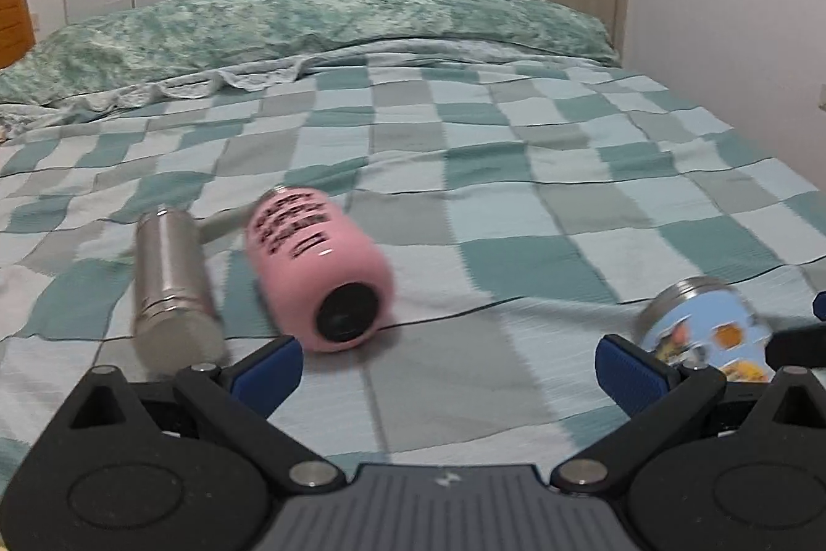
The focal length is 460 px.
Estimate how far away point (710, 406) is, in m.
0.079
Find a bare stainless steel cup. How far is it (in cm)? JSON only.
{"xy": [175, 319], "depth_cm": 23.8}
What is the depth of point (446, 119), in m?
0.680
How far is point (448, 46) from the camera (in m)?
0.938
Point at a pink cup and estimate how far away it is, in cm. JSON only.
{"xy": [326, 282], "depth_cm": 25.9}
